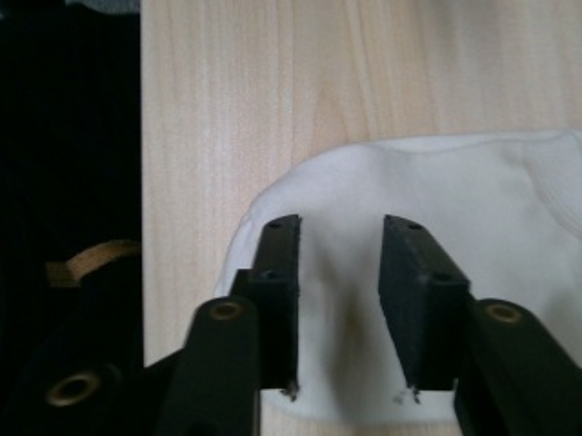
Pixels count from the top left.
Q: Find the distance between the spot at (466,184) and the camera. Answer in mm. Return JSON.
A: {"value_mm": 129}
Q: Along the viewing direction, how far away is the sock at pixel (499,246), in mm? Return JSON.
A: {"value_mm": 124}
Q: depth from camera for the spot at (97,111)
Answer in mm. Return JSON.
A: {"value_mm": 252}
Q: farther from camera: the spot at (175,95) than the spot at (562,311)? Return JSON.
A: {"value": true}
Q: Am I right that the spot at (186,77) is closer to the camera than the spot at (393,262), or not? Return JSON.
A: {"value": false}
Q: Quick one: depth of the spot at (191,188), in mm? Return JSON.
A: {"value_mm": 144}
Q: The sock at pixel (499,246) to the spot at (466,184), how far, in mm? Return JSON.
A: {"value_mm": 22}
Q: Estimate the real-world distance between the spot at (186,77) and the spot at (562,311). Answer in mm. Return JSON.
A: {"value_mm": 152}
